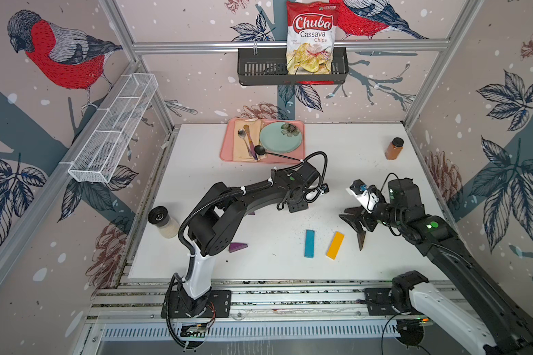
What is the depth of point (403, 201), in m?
0.584
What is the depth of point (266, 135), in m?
1.176
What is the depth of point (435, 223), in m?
0.549
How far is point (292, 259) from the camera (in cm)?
83.1
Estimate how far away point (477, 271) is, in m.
0.470
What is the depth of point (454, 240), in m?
0.519
